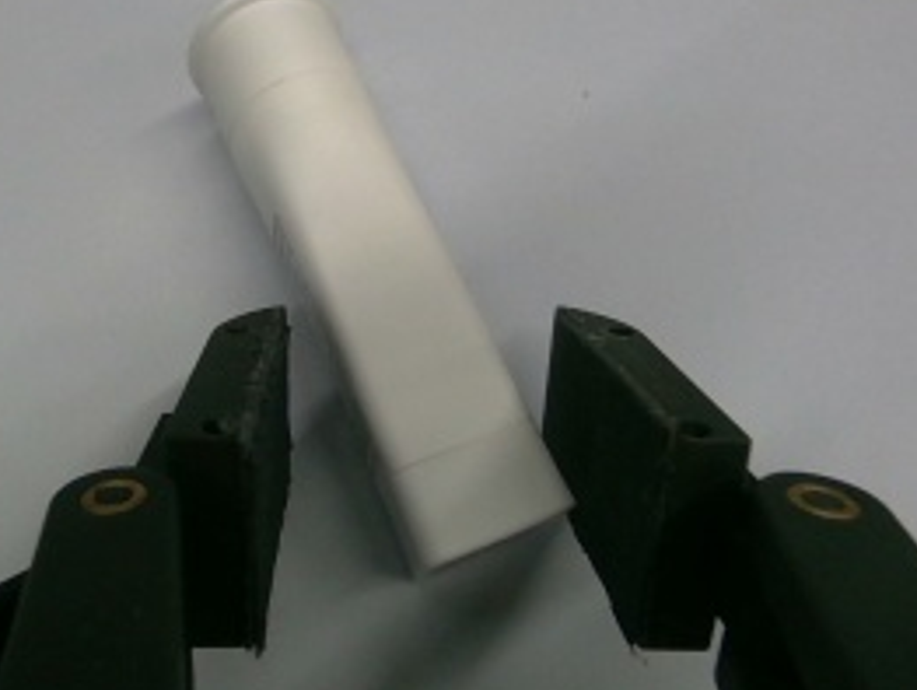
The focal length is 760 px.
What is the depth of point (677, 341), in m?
0.121
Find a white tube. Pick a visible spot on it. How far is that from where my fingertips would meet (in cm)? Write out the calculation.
Where the fingertips would meet: at (418, 369), depth ~ 11.4 cm
White tube: at (470, 478), depth ~ 9.3 cm
Forward = object depth - fingertip depth = 9.3 - 11.4 = -2.1 cm
Right of the fingertips ~ 0.5 cm
Down from the fingertips ~ 1.2 cm
Total distance = sqrt(forward**2 + right**2 + down**2) = sqrt((-2.1)**2 + 0.5**2 + 1.2**2) = 2.5 cm
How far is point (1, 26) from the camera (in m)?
0.155
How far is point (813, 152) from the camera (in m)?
0.136
